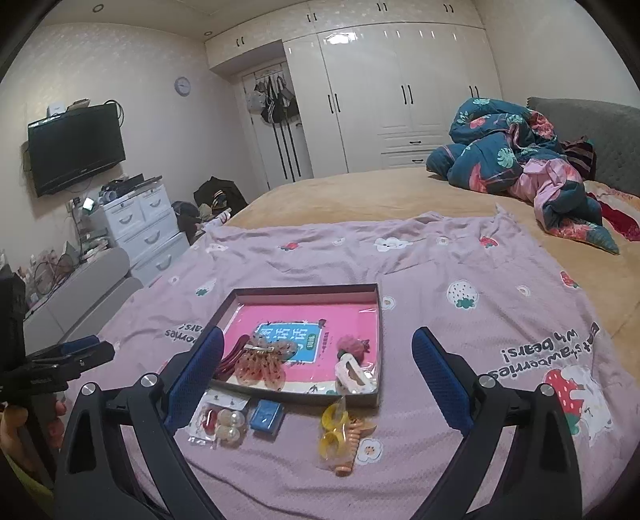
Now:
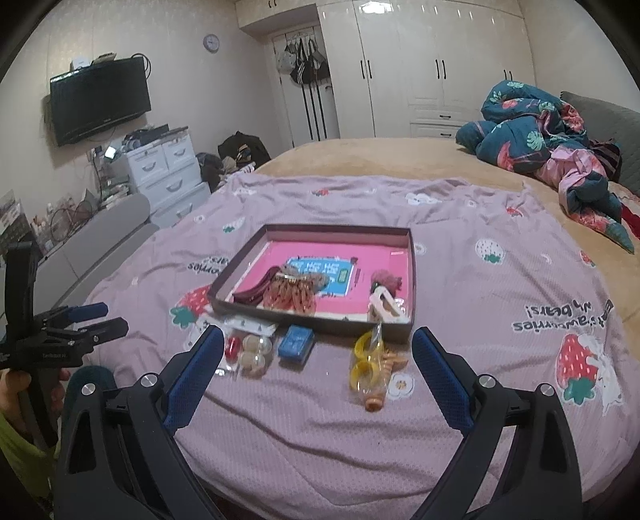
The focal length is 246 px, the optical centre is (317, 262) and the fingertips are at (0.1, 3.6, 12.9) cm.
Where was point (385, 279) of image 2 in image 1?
[351, 346]
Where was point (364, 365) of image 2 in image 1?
[331, 436]
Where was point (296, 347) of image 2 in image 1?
[266, 422]
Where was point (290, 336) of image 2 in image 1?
[260, 410]
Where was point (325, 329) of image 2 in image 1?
[293, 400]
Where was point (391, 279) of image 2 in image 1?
[356, 345]
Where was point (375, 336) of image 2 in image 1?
[340, 409]
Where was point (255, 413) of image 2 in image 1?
[235, 479]
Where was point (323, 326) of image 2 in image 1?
[291, 398]
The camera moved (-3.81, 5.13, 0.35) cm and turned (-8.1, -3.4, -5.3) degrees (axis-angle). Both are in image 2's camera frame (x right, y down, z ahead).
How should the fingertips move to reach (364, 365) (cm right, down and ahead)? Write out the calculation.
In image 1: (331, 436)
Lens distortion: too large to triangulate
Estimated depth: about 24.9 cm
Right of the camera: about 5.1 cm
Down from the camera: about 11.2 cm
Offset = (right, down, depth) - fingertips = (5.1, 11.2, 24.9) - (0.1, 3.6, 12.9) = (5.0, 7.6, 12.0) cm
Is that point where the fingertips would close? no
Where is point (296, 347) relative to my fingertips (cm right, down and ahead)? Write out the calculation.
In image 1: (266, 422)
Lens distortion: too large to triangulate
Estimated depth: about 27.3 cm
Right of the camera: about -2.5 cm
Down from the camera: about 9.9 cm
Offset = (right, down, depth) - fingertips = (-2.5, 9.9, 27.3) - (0.1, 3.6, 12.9) = (-2.6, 6.3, 14.4) cm
Is that point where the fingertips would close? no
